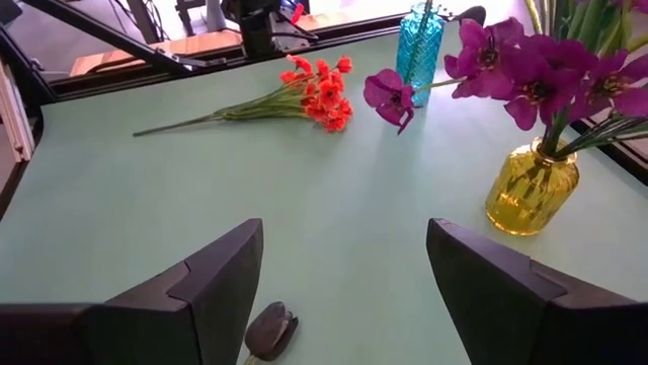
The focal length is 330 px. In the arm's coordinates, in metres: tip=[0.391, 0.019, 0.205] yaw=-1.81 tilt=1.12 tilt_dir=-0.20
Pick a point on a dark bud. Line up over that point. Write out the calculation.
Dark bud: pixel (270, 330)
Spot straight below the gripper: below the picture
Gap right in the picture ≈ -0.069 m
Gap up in the picture ≈ 0.034 m
Picture right, in the arm's axes = (cos(yaw), sin(yaw)) = (cos(-1.81), sin(-1.81)) = (-0.237, -0.972)
Picture up, in the arm's axes = (-sin(yaw), cos(yaw)) = (0.972, -0.237)
Move = gap right · picture right + gap up · picture up = -0.069 · (-0.237, -0.972) + 0.034 · (0.972, -0.237) = (0.049, 0.059) m
Goal = tip + move = (0.391, 0.019) + (0.049, 0.059) = (0.440, 0.078) m
Length of the move = √(0.049² + 0.059²) = 0.077 m
Lined up already (within 0.02 m)? 0.077 ≥ 0.02, so no
